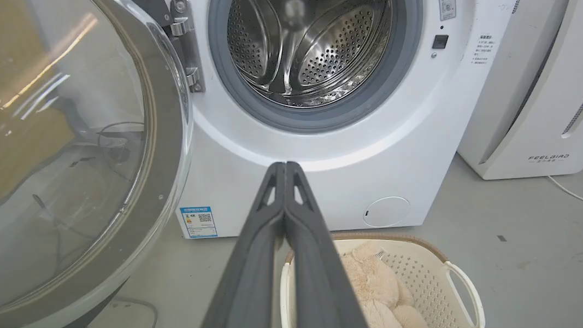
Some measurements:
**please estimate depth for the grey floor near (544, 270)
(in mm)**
631 mm

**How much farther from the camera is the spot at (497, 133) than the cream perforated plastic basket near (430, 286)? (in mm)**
286 mm

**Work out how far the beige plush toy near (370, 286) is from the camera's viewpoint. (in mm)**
477 mm

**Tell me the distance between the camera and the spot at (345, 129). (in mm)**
527 mm

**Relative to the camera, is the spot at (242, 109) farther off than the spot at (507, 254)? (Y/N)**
N

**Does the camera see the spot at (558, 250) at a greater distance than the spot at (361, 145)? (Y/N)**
Y

